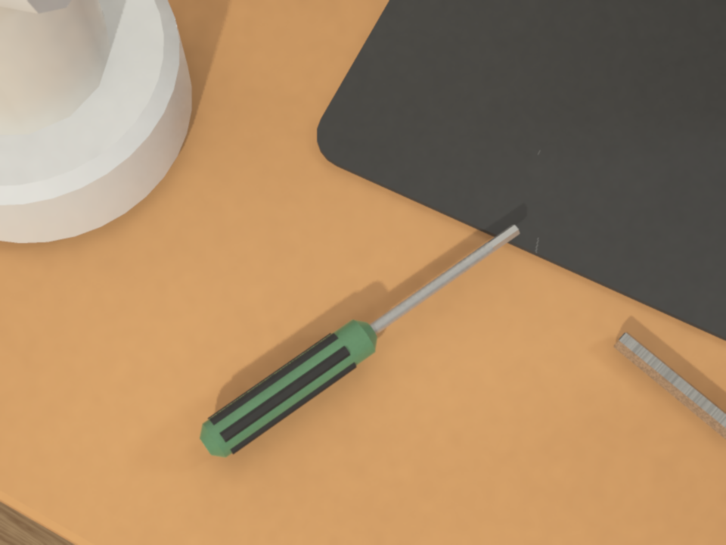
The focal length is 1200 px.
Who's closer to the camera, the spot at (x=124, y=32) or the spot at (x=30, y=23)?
The spot at (x=30, y=23)

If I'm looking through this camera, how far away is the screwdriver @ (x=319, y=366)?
334 millimeters

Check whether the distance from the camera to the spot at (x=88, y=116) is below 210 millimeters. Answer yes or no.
No

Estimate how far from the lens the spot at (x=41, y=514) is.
334 millimeters

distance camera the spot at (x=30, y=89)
320 millimeters

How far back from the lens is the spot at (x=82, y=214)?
350 millimeters

